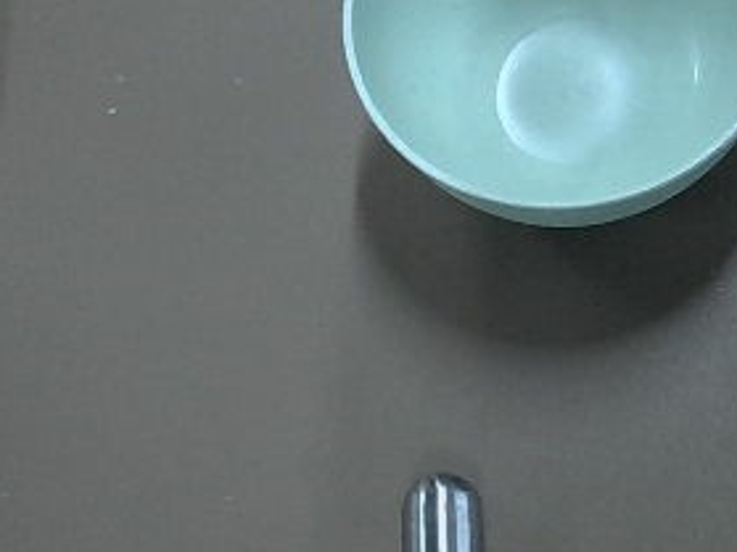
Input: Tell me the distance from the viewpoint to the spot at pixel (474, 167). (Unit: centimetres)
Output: 39.6
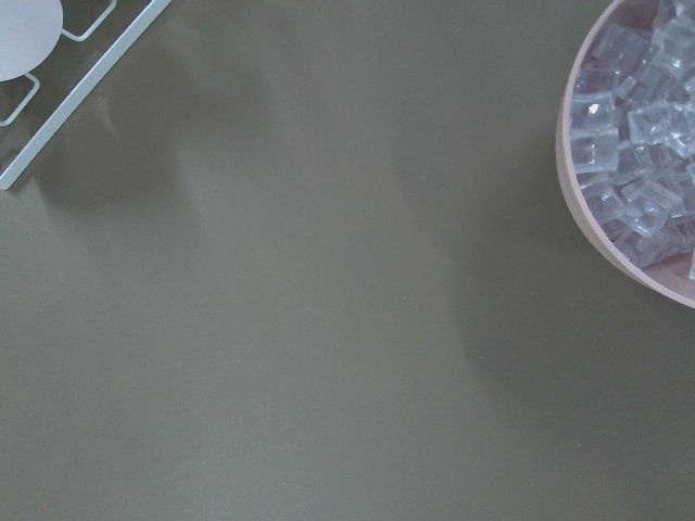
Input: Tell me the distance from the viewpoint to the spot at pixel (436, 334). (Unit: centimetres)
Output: 36.6
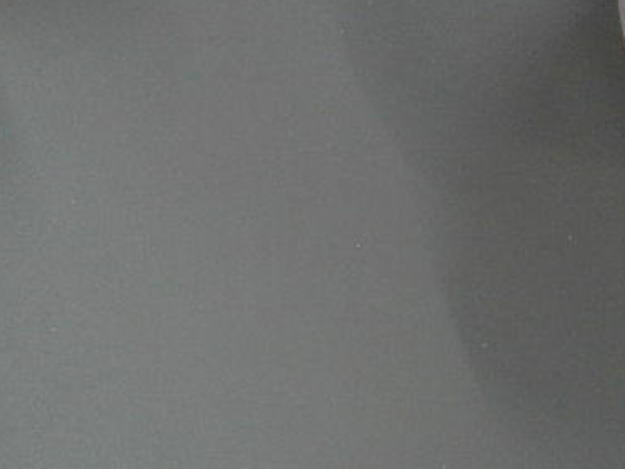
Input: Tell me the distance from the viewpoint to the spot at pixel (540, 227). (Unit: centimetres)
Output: 34.1
